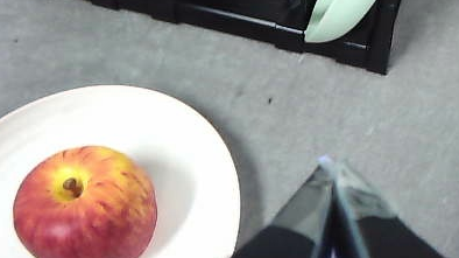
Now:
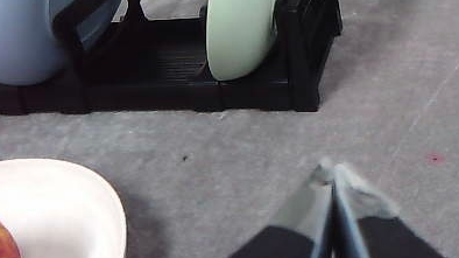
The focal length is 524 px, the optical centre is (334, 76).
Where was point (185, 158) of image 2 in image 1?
[271, 100]
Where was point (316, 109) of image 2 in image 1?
[385, 72]
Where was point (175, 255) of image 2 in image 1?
[268, 200]
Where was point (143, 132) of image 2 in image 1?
[231, 60]
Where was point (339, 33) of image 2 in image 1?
out of view
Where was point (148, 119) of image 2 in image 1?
[233, 46]
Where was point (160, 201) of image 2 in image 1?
[252, 142]
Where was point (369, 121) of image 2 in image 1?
[431, 99]
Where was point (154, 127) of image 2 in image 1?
[240, 57]
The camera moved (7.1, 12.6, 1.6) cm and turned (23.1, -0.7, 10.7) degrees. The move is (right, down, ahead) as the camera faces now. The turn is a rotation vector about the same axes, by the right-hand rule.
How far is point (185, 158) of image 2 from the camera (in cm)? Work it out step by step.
Match in image 1: (271, 100)
Lens distortion: small
Corrected for the turn = (271, 100) rotated by (-23.1, 0.7, -10.7) degrees = (298, 340)
Parallax in y = 340 − 158 = 182 px
Pixels from centre = 340 − 76 = 264 px
Depth = (focal length × move down − pixels from centre × move ahead) ÷ parallax = (524 × 12.6 − 264 × 1.6) ÷ 182 = (6602.4 − 422.4) ÷ 182 = 6180 ÷ 182 = 34.0 cm
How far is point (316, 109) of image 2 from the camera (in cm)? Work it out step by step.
Match in image 1: (385, 72)
Lens distortion: small
Corrected for the turn = (385, 72) rotated by (-23.1, 0.7, -10.7) degrees = (415, 282)
Parallax in y = 282 − 109 = 173 px
Pixels from centre = 282 − 76 = 206 px
Depth = (focal length × move down − pixels from centre × move ahead) ÷ parallax = (524 × 12.6 − 206 × 1.6) ÷ 173 = (6602.4 − 329.6) ÷ 173 = 6272.8 ÷ 173 = 36.3 cm
